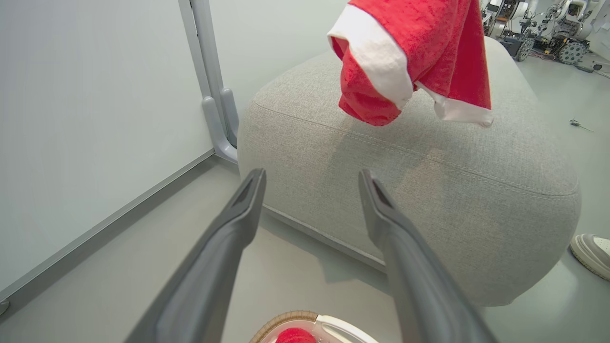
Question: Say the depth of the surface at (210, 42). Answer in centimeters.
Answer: Looks like 55.8 centimeters.

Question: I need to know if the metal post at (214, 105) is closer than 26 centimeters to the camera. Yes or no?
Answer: no

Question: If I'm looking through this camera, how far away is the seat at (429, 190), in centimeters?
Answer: Somewhere near 29.9 centimeters.

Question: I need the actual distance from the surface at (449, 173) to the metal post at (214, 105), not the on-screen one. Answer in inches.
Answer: Just about 22.0 inches.

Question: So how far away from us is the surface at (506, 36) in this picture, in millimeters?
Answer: Approximately 1870 millimeters.

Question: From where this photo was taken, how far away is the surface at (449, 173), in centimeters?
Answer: It's 29.0 centimeters away.

